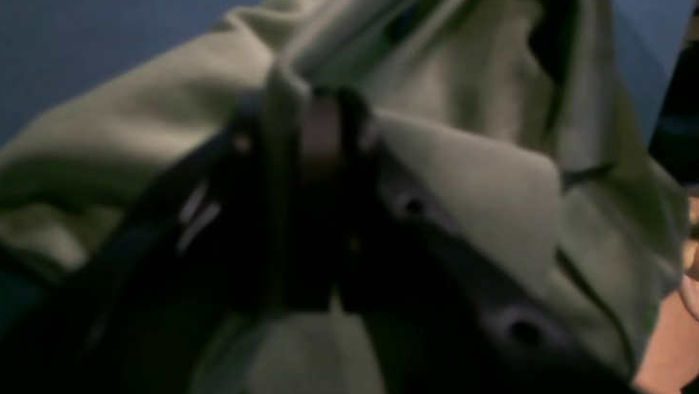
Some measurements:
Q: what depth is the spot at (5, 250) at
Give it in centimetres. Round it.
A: 14 cm
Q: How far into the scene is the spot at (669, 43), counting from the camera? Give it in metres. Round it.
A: 0.37 m
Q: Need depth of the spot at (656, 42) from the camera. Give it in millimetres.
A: 356 mm
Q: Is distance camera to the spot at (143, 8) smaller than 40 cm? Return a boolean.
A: true
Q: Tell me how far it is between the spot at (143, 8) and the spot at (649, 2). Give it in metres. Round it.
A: 0.33 m
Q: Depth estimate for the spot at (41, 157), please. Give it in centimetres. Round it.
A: 12 cm
